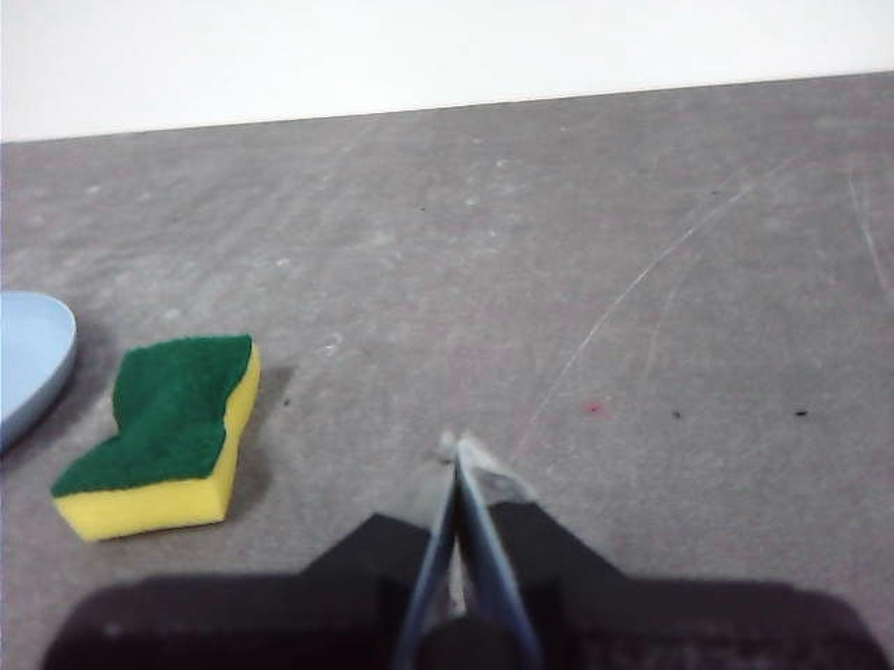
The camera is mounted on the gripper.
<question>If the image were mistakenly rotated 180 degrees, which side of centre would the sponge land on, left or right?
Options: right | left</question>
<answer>right</answer>
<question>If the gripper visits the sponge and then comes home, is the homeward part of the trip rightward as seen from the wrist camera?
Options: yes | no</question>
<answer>yes</answer>
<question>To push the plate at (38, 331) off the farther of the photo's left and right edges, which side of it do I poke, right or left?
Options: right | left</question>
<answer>left</answer>
